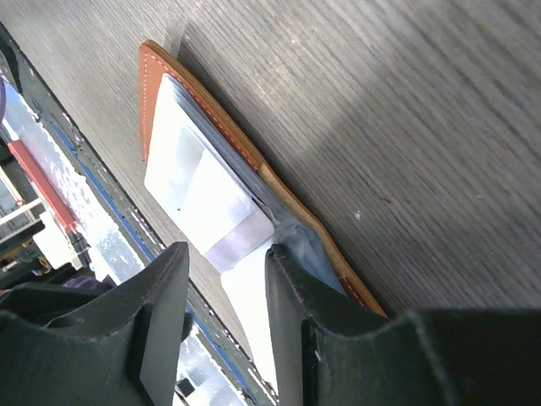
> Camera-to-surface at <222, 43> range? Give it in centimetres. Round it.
11 cm.
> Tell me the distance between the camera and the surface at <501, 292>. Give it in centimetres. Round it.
9 cm.
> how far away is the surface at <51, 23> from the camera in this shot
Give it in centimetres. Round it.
21 cm.
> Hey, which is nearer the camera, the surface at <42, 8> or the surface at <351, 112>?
The surface at <351, 112>.
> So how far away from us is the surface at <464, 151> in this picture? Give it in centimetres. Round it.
8 cm.
